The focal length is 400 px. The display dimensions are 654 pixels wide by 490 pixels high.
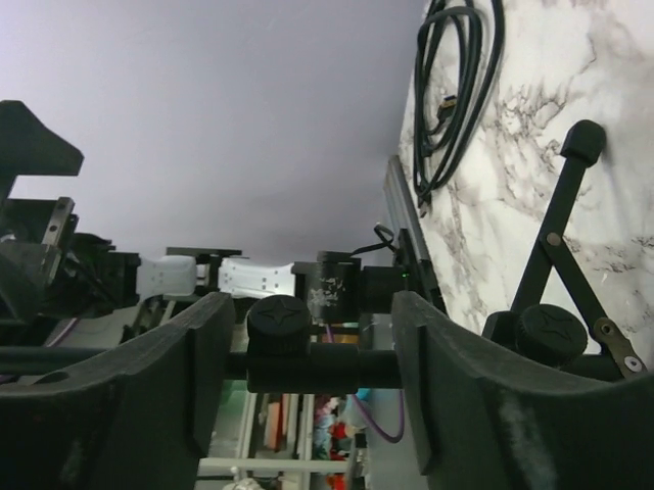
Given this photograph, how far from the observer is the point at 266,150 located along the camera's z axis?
71.0 centimetres

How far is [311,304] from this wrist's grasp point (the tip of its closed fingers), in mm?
351

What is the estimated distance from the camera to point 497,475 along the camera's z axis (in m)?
0.07

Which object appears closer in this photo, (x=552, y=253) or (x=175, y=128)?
(x=552, y=253)

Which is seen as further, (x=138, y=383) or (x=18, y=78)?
(x=18, y=78)

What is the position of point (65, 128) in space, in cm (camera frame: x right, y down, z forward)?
(-45.5, -20.6, 68.3)

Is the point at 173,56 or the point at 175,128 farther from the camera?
the point at 175,128

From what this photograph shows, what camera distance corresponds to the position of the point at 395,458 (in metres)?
0.56

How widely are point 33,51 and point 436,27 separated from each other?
0.60 metres

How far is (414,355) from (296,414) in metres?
2.38

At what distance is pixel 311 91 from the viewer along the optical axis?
0.64 meters

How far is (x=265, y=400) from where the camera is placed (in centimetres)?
240.7

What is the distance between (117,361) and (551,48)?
271 millimetres

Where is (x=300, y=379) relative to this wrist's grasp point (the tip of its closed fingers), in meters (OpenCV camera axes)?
(-0.003, 0.024, -0.017)

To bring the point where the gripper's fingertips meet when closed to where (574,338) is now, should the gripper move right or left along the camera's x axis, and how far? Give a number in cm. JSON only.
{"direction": "right", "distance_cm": 8.9}

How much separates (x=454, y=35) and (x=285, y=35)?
0.937ft

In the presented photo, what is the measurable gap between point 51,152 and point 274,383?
27.5cm

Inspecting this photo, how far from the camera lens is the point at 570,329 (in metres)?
0.14

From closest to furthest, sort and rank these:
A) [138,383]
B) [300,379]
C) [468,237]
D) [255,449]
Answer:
[138,383], [300,379], [468,237], [255,449]

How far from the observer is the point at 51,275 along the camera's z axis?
0.29 metres

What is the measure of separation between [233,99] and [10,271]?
1.570 ft

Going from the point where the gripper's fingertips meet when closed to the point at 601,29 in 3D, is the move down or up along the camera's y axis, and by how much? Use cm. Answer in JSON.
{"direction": "up", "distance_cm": 12.6}

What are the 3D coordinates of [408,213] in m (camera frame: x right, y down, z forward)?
(0.114, -0.048, 0.582)

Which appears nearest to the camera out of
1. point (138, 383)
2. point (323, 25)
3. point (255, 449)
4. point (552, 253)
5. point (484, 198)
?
point (138, 383)

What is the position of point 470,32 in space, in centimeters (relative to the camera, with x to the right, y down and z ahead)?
(12.2, -18.7, 34.5)

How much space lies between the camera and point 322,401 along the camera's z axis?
7.584 feet

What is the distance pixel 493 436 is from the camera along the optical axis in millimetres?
63
